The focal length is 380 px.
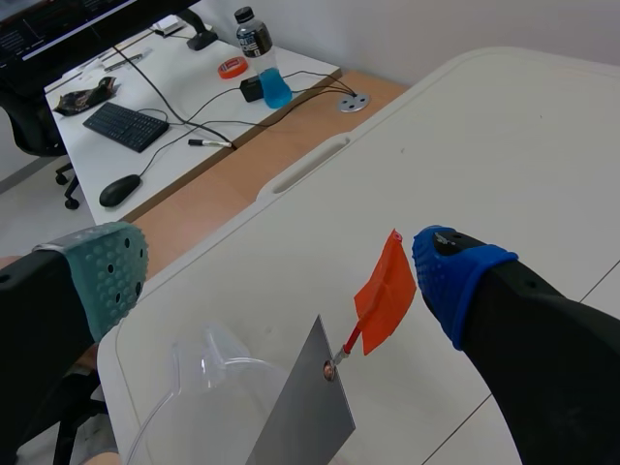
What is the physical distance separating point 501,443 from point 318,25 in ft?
3.134

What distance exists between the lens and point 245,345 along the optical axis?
0.961 ft

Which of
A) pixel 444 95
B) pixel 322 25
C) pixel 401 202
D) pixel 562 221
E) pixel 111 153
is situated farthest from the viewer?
pixel 111 153

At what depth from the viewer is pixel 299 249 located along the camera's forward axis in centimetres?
33.7

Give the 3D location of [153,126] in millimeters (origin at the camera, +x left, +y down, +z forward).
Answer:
(437, -280, 1016)

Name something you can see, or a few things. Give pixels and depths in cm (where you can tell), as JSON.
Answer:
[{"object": "keyboard", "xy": [127, 125], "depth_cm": 107.3}, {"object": "plate", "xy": [305, 408]}, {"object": "orange handle", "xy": [385, 294]}]

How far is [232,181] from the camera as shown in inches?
31.37

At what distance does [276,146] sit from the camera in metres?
0.828

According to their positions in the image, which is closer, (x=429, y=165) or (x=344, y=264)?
(x=344, y=264)

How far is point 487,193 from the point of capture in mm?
319

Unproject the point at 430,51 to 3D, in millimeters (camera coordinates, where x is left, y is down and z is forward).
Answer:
(-215, -334, 704)

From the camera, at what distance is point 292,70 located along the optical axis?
3.303 feet

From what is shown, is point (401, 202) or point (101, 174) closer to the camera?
point (401, 202)

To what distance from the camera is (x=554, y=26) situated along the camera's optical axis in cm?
50.4

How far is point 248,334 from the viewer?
0.976 feet

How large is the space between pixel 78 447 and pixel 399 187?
1.565m

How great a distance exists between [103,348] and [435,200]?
31.7cm

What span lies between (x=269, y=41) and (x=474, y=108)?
1.895 feet
